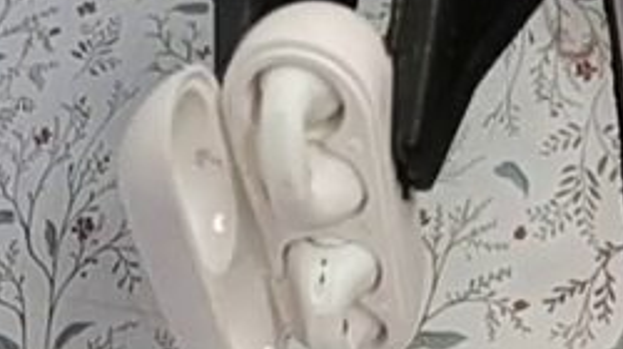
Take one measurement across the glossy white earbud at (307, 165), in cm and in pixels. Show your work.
Physical size ≈ 2.3 cm
Edge pixels: (280, 68), (324, 225)
Size in pixels = √((324 − 280)² + (225 − 68)²) = 163 px
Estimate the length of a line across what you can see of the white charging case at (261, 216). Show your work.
Physical size ≈ 3.9 cm
Edge pixels: (148, 270), (390, 157)
Size in pixels = √((390 − 148)² + (270 − 157)²) = 267 px
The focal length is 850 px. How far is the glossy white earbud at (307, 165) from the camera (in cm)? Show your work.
Depth = focal length × physical size ÷ size in pixels = 850 × 2.3 ÷ 163 = 12.0 cm
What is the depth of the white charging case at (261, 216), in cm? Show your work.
Depth = focal length × physical size ÷ size in pixels = 850 × 3.9 ÷ 267 = 12.4 cm
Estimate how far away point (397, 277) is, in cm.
12.9
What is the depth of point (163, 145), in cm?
11.2
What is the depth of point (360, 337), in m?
0.134
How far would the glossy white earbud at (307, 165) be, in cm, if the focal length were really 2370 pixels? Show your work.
Depth = focal length × physical size ÷ size in pixels = 2370 × 2.3 ÷ 163 = 33.4 cm
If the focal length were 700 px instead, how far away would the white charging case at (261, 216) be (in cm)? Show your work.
Depth = focal length × physical size ÷ size in pixels = 700 × 3.9 ÷ 267 = 10.2 cm
